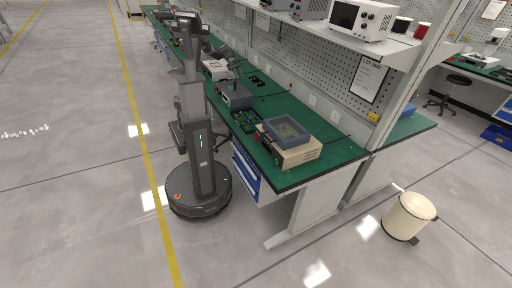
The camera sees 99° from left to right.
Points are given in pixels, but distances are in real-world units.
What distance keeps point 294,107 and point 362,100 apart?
21.57 inches

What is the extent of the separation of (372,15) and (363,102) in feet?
1.807

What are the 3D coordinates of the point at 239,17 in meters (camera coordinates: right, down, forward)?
(-0.193, -1.478, 2.546)

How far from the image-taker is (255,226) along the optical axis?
1824 millimetres

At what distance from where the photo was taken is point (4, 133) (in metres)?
2.458

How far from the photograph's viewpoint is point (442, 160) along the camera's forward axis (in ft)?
8.721

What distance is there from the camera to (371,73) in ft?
4.190

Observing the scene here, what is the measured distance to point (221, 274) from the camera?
1.531m

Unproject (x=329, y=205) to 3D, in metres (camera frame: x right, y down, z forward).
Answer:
(0.585, 0.489, 1.734)

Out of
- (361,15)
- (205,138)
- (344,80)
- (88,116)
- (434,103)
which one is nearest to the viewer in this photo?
(361,15)

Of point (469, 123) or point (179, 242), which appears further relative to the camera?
point (469, 123)

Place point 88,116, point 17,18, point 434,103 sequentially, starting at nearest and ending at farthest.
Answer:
point 88,116 → point 434,103 → point 17,18

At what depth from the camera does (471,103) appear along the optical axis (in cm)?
363.4

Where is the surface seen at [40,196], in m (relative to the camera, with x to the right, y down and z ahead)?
(-1.869, 0.455, 1.891)

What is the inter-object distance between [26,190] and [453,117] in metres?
5.492

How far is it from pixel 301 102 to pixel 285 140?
0.815m

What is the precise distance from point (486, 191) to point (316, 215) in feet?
6.765

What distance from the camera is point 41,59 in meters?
4.033

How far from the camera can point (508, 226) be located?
2006 mm

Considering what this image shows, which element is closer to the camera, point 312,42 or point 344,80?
point 344,80

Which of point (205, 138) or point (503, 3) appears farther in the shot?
point (503, 3)

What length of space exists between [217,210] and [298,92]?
1.209m

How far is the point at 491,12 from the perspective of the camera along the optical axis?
312.4 centimetres
